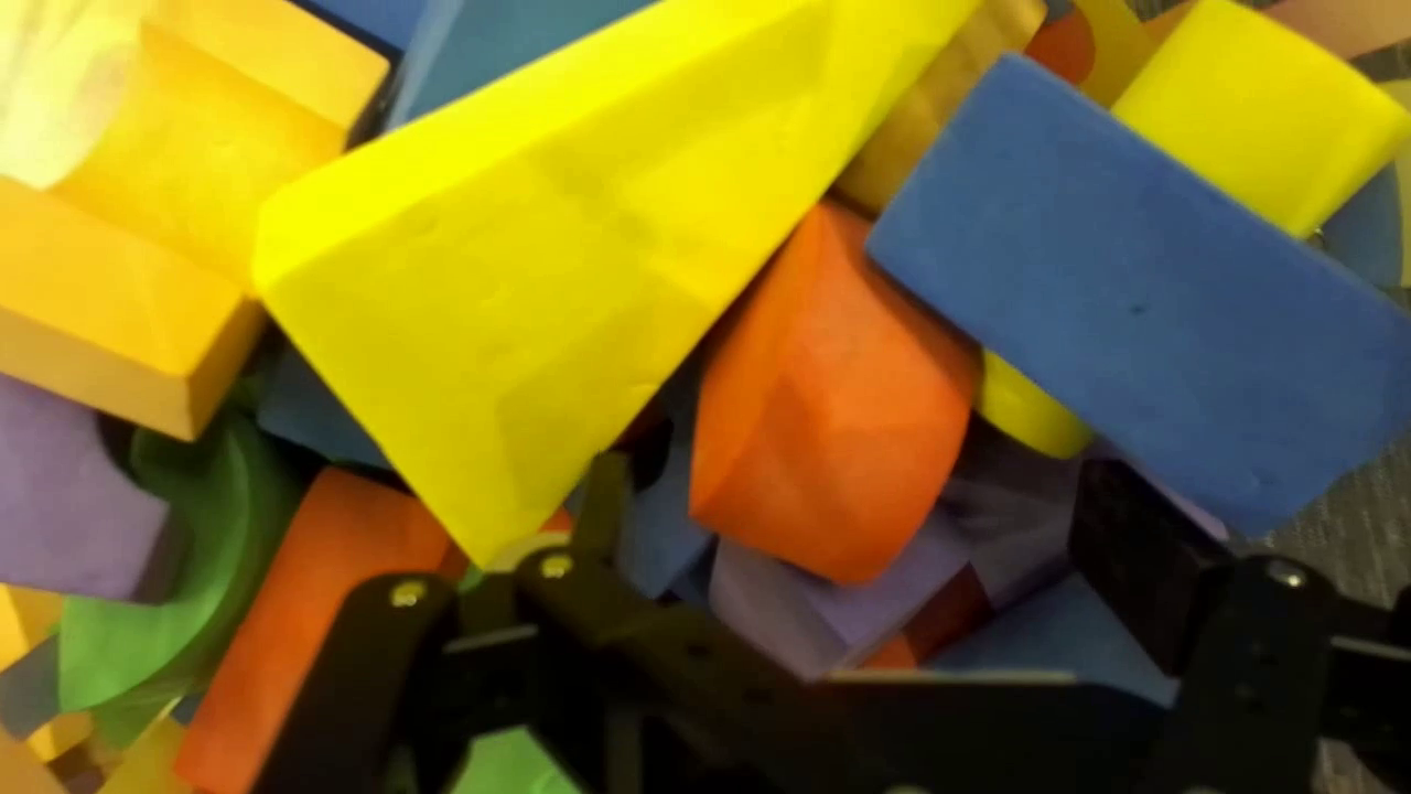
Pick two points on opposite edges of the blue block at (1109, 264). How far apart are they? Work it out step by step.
Real size: about 7.7 cm
Edge pixels: (942, 134), (1364, 461)
Size in pixels = sqrt((1364 - 942)^2 + (461 - 134)^2) = 534 px
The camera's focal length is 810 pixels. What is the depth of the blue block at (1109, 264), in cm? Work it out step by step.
Depth = focal length * real size / size in pixels = 810 * 7.7 / 534 = 11.7 cm
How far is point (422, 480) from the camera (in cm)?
13.5
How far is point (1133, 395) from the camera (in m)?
0.12
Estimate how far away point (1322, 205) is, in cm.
11.9
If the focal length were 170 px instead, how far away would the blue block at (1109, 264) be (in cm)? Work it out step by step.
Depth = focal length * real size / size in pixels = 170 * 7.7 / 534 = 2.5 cm
